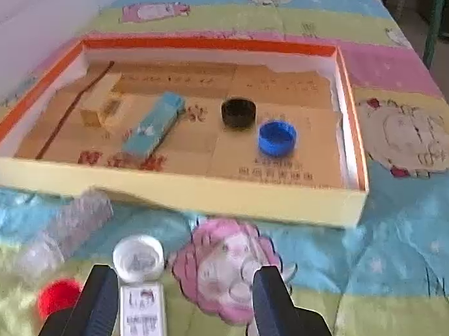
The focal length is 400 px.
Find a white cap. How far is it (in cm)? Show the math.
Location: (139, 255)
Edge pixels: (113, 262), (164, 255)
Apparent size = sqrt((164 - 113)**2 + (262 - 255)**2) = 51 px
Actual size ~ 3.2 cm
Depth = focal length * actual size / apparent size = 400 * 3.2 / 51 = 25.1 cm
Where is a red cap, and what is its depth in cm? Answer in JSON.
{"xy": [59, 296], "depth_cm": 22.6}
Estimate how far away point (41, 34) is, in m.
0.512
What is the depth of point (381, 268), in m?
0.230
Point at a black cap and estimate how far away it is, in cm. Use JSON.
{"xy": [238, 112], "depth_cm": 34.1}
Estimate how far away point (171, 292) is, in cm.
23.3
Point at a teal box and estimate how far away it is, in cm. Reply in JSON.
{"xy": [155, 124], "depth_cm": 33.7}
